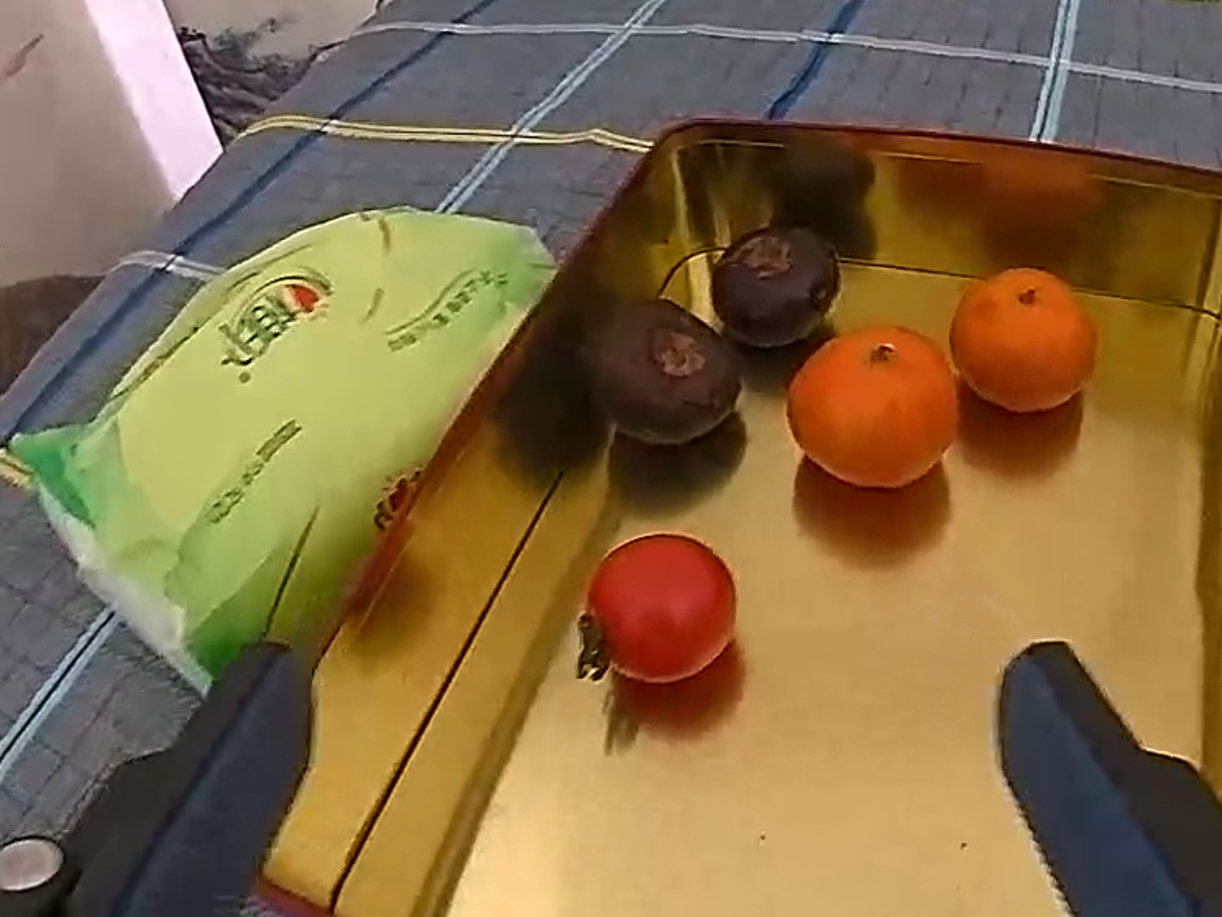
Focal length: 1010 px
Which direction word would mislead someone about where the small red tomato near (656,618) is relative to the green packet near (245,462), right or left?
Left
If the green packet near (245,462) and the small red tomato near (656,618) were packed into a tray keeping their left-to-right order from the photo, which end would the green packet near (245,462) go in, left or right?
Left
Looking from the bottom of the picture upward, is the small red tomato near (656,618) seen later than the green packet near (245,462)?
No
